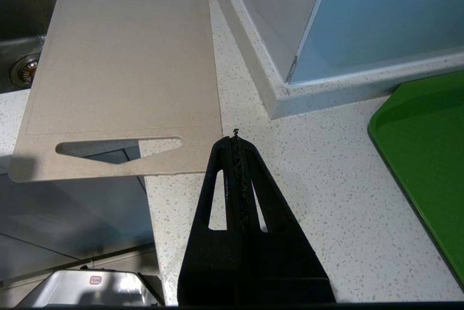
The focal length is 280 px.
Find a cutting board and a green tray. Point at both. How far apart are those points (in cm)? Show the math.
Cutting board: pixel (125, 85), depth: about 38.3 cm
Green tray: pixel (424, 125), depth: about 36.5 cm
Difference across the image: about 40.8 cm
Depth difference = 38.3 - 36.5 = 1.8 cm
Total distance = sqrt(difference across the image^2 + depth difference^2) = sqrt(40.8^2 + 1.8^2) = 40.8 cm
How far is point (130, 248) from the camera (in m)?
1.131
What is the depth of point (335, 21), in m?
0.261
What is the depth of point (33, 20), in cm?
69.0
